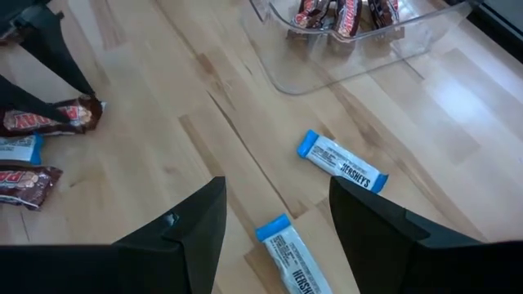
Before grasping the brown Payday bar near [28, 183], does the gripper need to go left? Yep
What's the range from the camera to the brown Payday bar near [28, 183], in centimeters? 23.5
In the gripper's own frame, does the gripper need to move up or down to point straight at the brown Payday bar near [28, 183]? down
